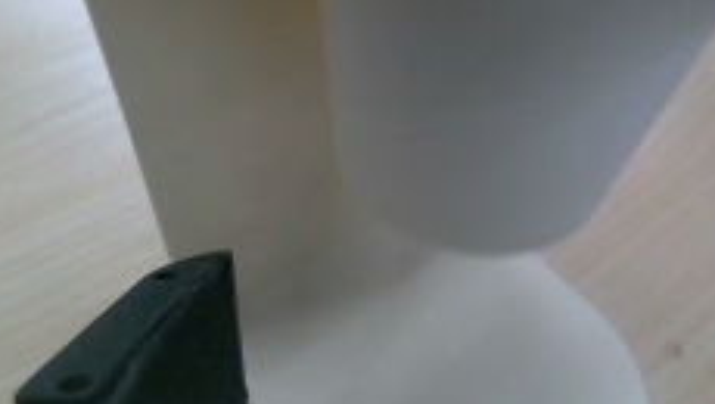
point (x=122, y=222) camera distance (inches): 10
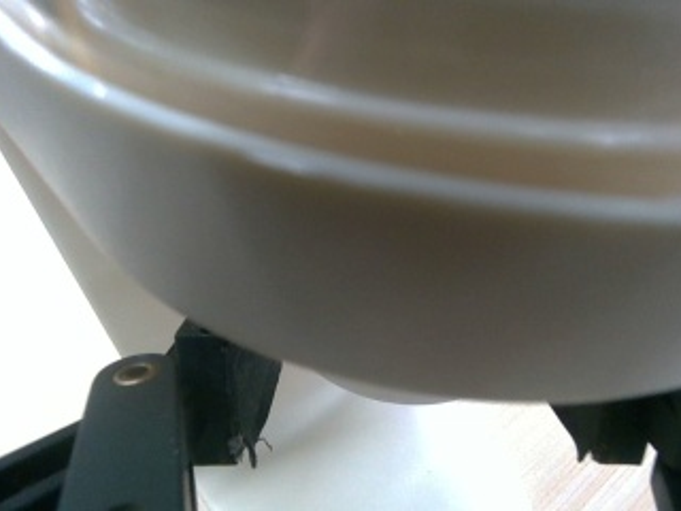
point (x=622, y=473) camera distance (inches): 7
